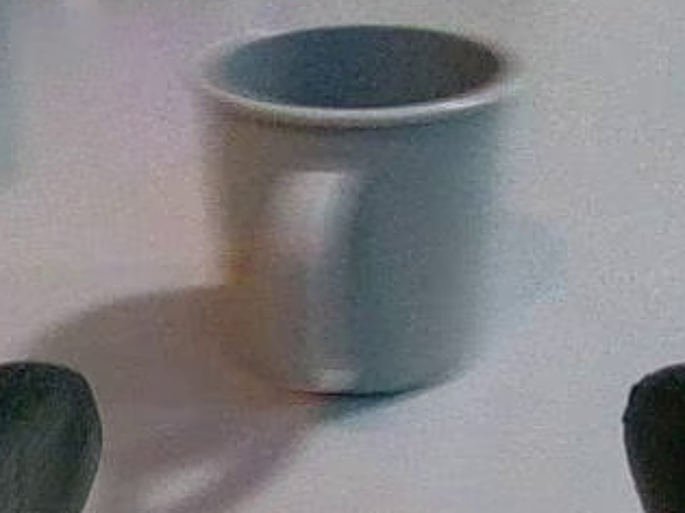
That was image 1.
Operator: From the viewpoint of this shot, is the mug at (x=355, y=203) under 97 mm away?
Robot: no
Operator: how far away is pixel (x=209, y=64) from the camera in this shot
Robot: 233 mm or so.
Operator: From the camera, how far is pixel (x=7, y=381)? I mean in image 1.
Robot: Pixel (x=7, y=381) sits about 84 mm away.
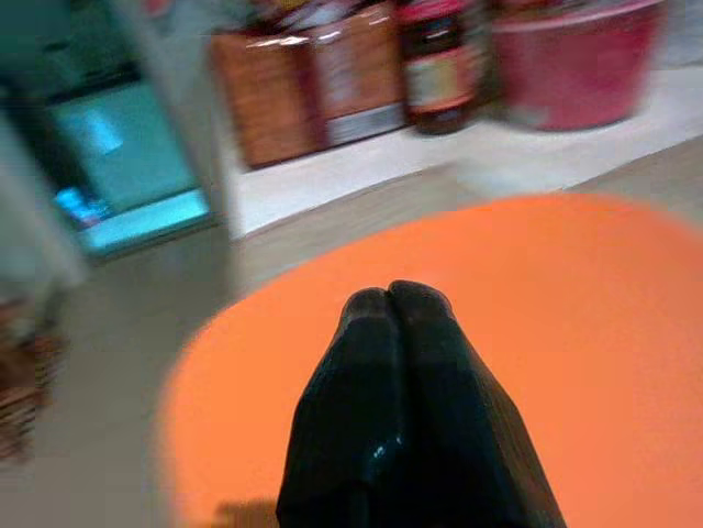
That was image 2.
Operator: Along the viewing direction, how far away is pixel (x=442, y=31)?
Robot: Estimated at 364 mm.
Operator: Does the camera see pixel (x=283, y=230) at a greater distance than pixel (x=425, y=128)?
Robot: no
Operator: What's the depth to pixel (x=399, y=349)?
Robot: It's roughly 70 mm from the lens.
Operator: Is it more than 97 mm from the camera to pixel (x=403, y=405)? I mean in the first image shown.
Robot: yes
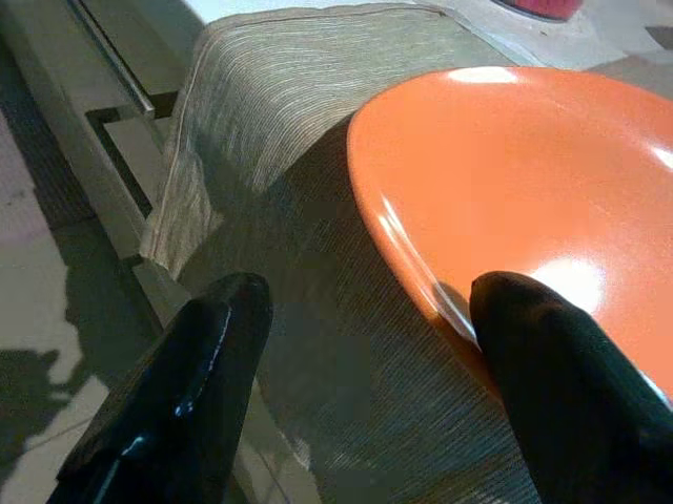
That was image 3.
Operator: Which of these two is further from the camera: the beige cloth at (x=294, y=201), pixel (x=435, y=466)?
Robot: the beige cloth at (x=294, y=201)
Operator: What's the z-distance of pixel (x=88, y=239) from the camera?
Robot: Its depth is about 880 mm.
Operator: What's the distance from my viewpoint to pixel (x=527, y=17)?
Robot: Depth: 344 mm.
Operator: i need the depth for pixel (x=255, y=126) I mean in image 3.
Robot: Estimated at 179 mm.
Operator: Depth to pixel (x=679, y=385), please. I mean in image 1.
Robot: It's 96 mm away.
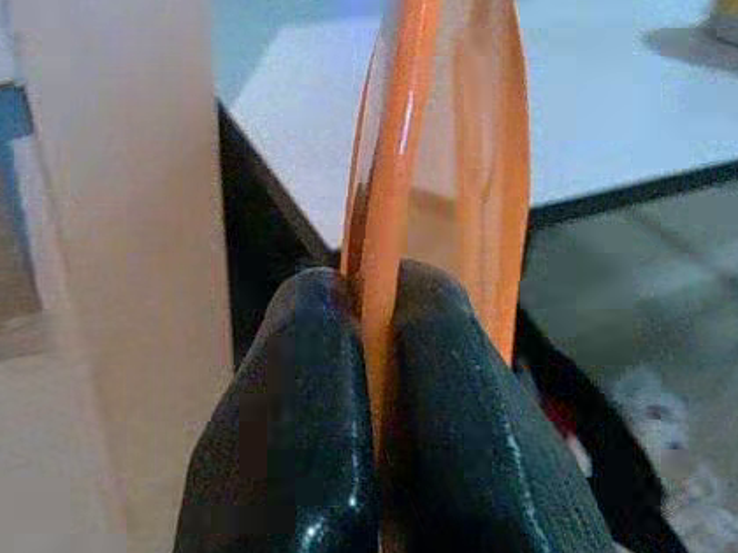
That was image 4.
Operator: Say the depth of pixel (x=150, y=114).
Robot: Roughly 329 mm from the viewpoint.
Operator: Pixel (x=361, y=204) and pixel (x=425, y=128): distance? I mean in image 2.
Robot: roughly 134 mm
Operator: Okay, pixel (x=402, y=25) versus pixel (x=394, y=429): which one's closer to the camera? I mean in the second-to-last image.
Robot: The closer one is pixel (x=394, y=429).
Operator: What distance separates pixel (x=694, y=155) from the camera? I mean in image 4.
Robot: About 392 mm.
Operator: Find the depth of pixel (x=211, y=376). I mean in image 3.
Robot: 66 mm, roughly.
